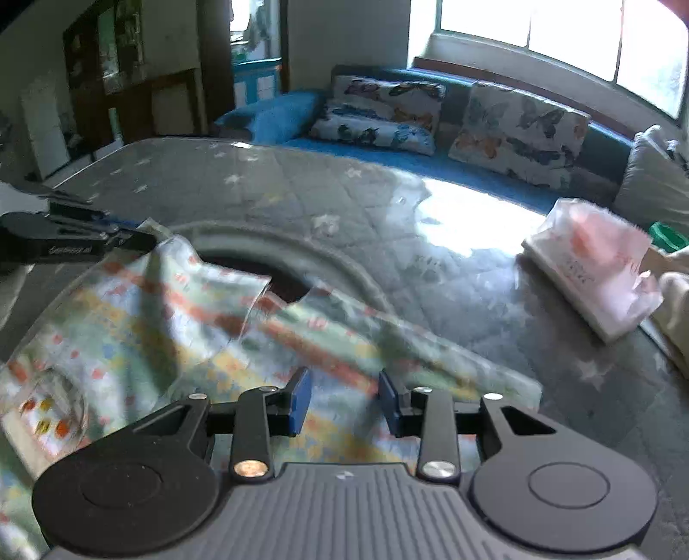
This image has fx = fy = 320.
Where in the image do you see a spread garment, and how far from the camera (in centimetres)?
<172, 336>, 18.7 cm
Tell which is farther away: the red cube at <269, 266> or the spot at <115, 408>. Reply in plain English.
This image doesn't seem to have a red cube in it.
